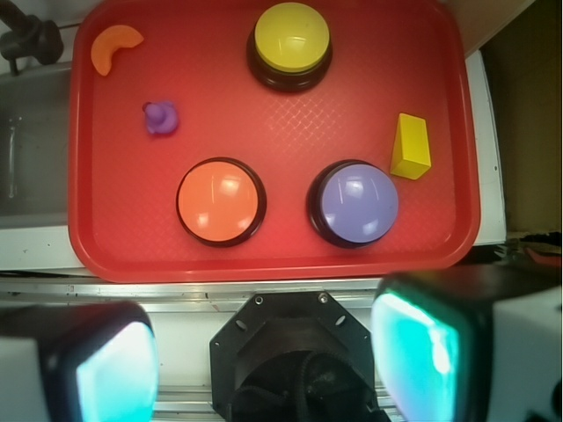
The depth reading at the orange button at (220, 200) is 25.1 centimeters.
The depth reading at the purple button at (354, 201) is 25.7 centimeters.
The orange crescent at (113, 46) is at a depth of 28.1 centimeters.
